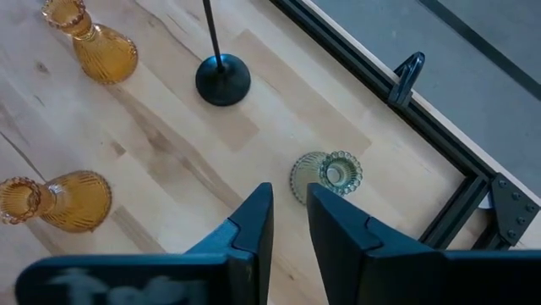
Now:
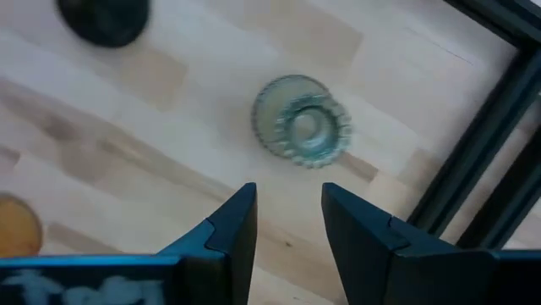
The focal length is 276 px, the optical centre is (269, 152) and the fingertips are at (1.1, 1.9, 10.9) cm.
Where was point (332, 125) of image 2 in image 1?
[352, 172]
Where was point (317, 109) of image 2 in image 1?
[345, 162]
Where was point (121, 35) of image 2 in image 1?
[224, 99]
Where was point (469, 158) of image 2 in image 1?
[434, 238]
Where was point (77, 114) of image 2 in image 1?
[175, 137]
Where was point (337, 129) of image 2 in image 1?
[355, 174]
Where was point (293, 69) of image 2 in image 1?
[324, 149]
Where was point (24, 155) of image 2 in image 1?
[128, 153]
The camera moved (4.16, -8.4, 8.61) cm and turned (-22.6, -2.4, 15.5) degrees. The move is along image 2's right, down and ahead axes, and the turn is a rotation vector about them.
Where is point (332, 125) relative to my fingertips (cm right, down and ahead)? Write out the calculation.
Same point in image 1: (352, 172)
Lens distortion: small
Corrected for the turn = (352, 172) rotated by (22.6, 2.4, -15.5) degrees = (358, 33)
Shift in y = 33 − 125 = -92 px
Pixels from centre = 33 − 152 = -119 px
Depth = (focal length × move down − pixels from centre × move ahead) / shift = (276 × (-8.4) − (-119) × 8.61) / (-92) = (-2318.4 − (-1024.59)) / (-92) = -1293.81 / (-92) = 14.1 cm
Right of the camera = (x − centre x) × depth / focal length = (332 − 269) × 14.1 / 276 = 3.2 cm
Down from the camera = (y − centre y) × depth / focal length = (125 − 152) × 14.1 / 276 = -1.4 cm
Offset = (right, down, depth) − fingertips = (3.2, -1.4, 14.1) − (1.1, 1.9, 10.9) = (2.1, -3.3, 3.2) cm
Between the fingers? no
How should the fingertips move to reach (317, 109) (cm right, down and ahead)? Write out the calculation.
Same point in image 1: (345, 162)
Lens distortion: small
Corrected for the turn = (345, 162) rotated by (22.6, 2.4, -15.5) degrees = (349, 24)
Shift in y = 24 − 109 = -85 px
Pixels from centre = 24 − 152 = -128 px
Depth = (focal length × move down − pixels from centre × move ahead) / shift = (276 × (-8.4) − (-128) × 8.61) / (-85) = (-2318.4 − (-1102.08)) / (-85) = -1216.32 / (-85) = 14.3 cm
Right of the camera = (x − centre x) × depth / focal length = (317 − 269) × 14.3 / 276 = 2.5 cm
Down from the camera = (y − centre y) × depth / focal length = (109 − 152) × 14.3 / 276 = -2.2 cm
Offset = (right, down, depth) − fingertips = (2.5, -2.2, 14.3) − (1.1, 1.9, 10.9) = (1.4, -4.1, 3.4) cm
Between the fingers? no
